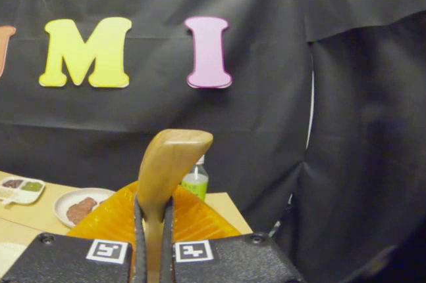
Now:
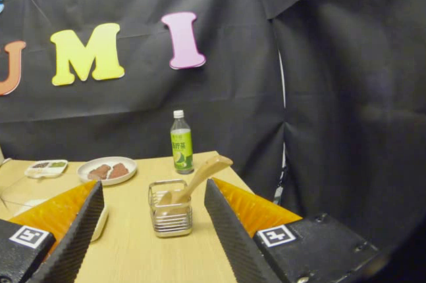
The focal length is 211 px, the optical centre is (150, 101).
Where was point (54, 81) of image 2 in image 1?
[42, 80]
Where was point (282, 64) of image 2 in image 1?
[314, 96]
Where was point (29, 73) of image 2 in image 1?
[15, 65]
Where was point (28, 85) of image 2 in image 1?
[11, 80]
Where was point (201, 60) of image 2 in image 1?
[226, 80]
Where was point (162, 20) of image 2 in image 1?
[186, 24]
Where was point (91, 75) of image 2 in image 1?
[88, 80]
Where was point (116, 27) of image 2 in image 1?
[127, 23]
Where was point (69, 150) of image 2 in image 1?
[51, 165]
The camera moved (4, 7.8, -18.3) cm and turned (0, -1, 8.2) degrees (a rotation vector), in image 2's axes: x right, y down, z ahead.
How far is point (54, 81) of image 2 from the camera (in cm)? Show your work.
Match in image 1: (42, 80)
Lens distortion: too large to triangulate
Depth by eye ~ 90.8 cm
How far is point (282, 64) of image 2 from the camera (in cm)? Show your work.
Match in image 1: (314, 96)
Lens distortion: too large to triangulate
Depth by eye ~ 81.6 cm
